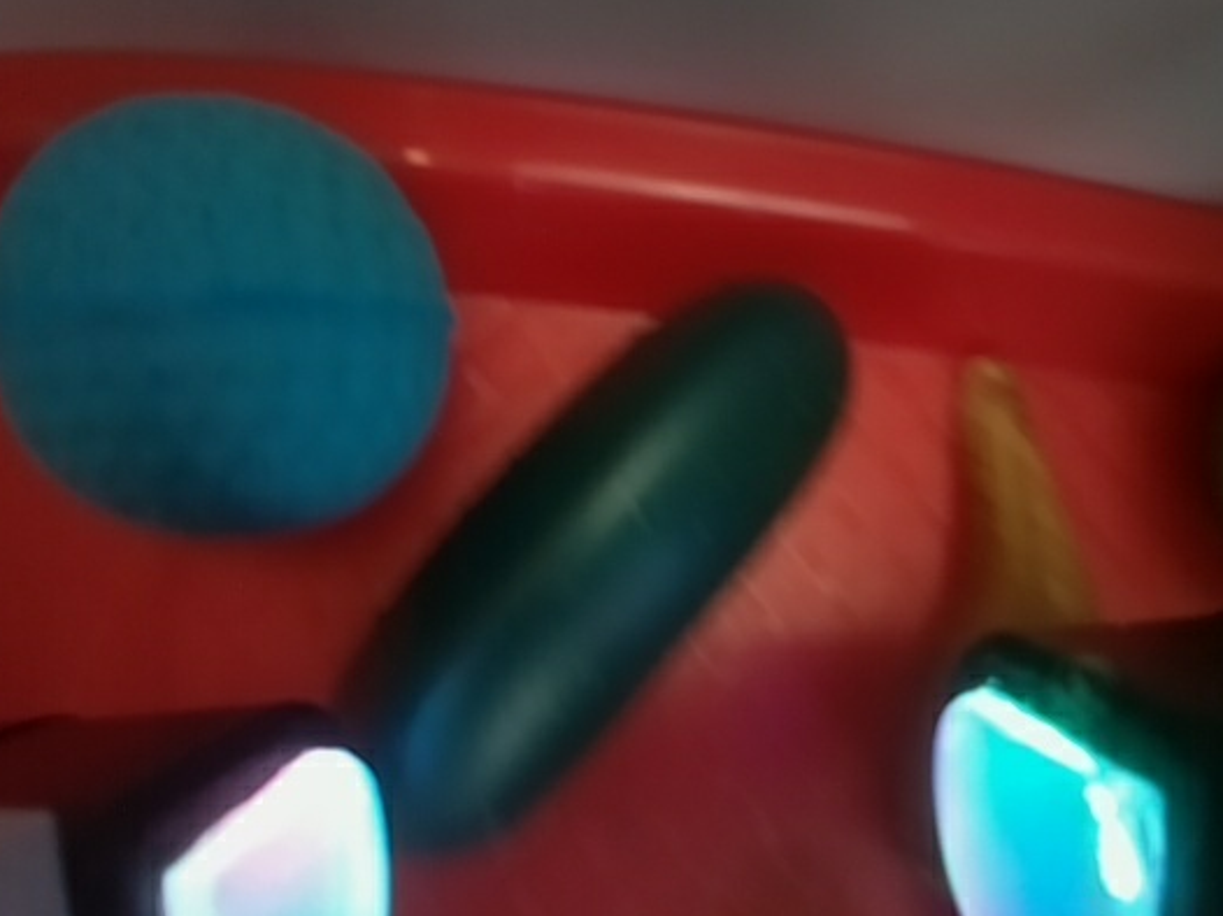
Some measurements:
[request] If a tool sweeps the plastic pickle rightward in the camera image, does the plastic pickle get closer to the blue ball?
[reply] No
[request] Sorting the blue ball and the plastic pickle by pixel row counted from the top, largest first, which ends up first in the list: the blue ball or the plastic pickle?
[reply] The plastic pickle
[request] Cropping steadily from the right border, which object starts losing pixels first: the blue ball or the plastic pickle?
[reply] The plastic pickle
